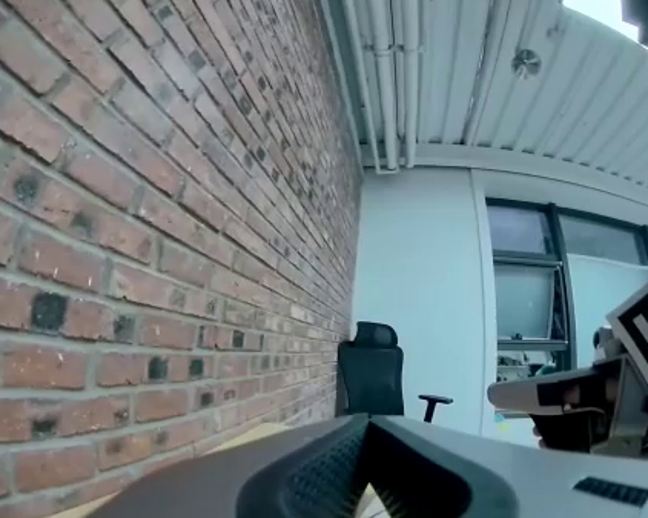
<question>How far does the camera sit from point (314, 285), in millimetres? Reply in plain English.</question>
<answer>Seen from the camera, point (314, 285) lies at a depth of 999 millimetres.</answer>
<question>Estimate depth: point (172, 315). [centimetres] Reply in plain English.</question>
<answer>The estimated depth of point (172, 315) from the camera is 35.6 centimetres.</answer>
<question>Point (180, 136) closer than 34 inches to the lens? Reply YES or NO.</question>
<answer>YES</answer>
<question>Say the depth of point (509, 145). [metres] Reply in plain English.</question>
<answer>Looking through the camera, point (509, 145) is about 1.823 metres away.</answer>
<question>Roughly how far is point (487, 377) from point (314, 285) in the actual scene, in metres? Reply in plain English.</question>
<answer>The Euclidean distance from point (487, 377) to point (314, 285) measures 1.468 metres.</answer>
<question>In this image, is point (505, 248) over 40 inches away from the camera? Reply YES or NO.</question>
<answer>YES</answer>
